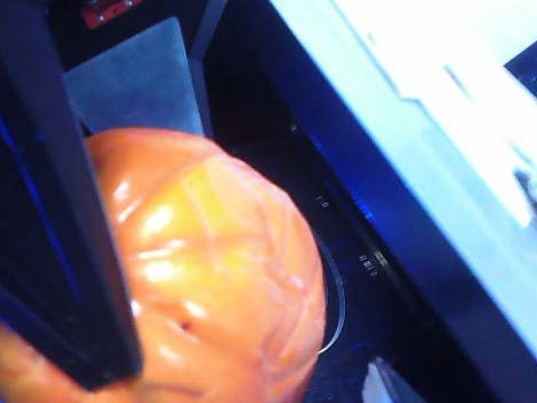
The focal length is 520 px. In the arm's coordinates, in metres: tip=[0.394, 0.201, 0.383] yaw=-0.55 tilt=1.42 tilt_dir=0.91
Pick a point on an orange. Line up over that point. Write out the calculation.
Orange: at (211, 268)
Spot straight below the gripper: (168, 365)
Error right in the image ≈ -0.005 m (measured parallel to the ground, though from here the point appears right of the landing spot)
Error up in the image ≈ 0.008 m
Image right, in the arm's axes = (cos(yaw), sin(yaw)) = (cos(-0.55), sin(-0.55)) = (0.853, -0.523)
Image up, in the arm's axes = (-sin(yaw), cos(yaw)) = (0.523, 0.853)
Move = error right · image right + error up · image up = -0.005 · (0.853, -0.523) + 0.008 · (0.523, 0.853) = (0.000, 0.009) m
Goal = tip + move = (0.394, 0.201) + (0.000, 0.009) = (0.394, 0.210) m
Distance to move = √(0.000² + 0.009²) = 0.009 m
Already lined up (within 0.02 m)? 0.009 < 0.02, so yes
